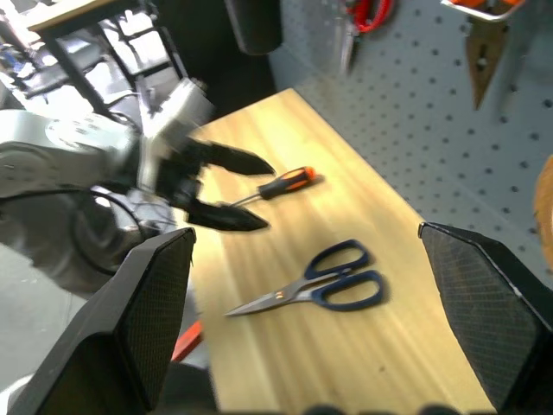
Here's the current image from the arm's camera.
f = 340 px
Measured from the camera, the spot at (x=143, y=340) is 6.8cm away.
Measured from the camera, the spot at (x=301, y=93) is 63.8cm away.
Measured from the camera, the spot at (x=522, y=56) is 20.2cm away.
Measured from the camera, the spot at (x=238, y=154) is 35.6cm away.
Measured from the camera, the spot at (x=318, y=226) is 43.9cm away.
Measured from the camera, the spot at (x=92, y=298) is 6.8cm away.
